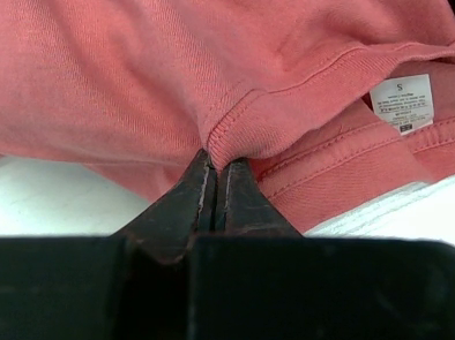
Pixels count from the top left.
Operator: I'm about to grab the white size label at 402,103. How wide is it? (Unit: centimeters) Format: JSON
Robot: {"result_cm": 2.7}
